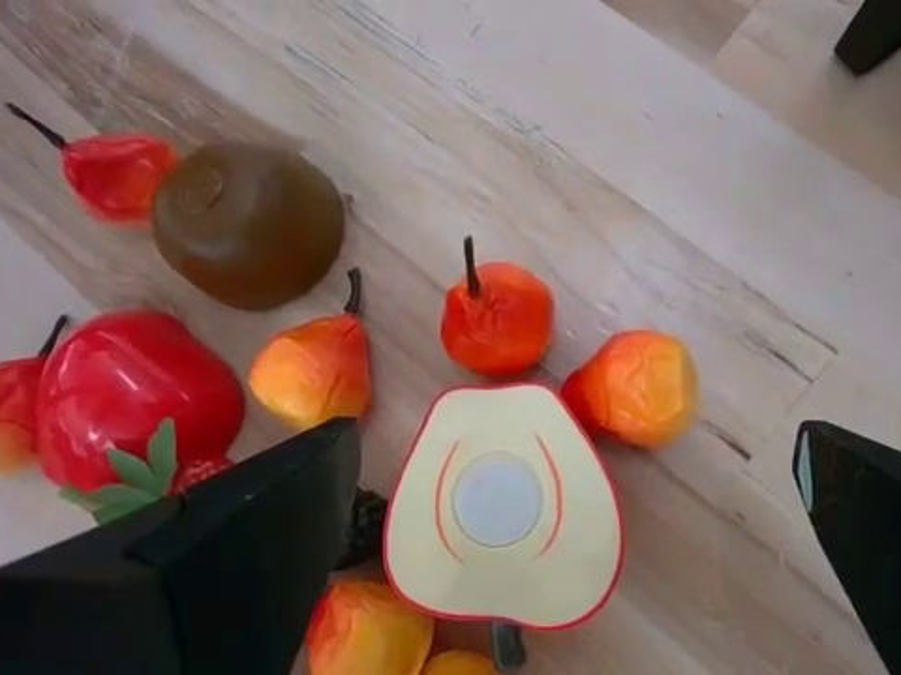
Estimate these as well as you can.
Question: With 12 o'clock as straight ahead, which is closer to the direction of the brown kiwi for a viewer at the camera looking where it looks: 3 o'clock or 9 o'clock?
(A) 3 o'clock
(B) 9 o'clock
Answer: B

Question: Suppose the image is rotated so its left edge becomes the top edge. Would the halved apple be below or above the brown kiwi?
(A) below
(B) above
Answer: A

